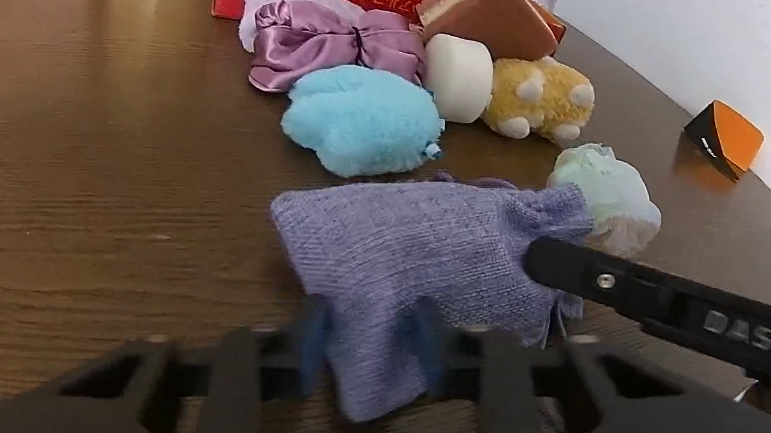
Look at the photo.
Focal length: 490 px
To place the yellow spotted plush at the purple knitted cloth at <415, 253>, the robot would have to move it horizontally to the left in the image.
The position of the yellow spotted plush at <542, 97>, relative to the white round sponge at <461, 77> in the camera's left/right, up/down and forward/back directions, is 0.068 m right, 0.004 m down and 0.036 m forward.
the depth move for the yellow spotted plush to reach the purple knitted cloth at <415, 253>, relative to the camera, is closer
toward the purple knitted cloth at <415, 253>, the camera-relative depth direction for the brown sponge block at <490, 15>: closer
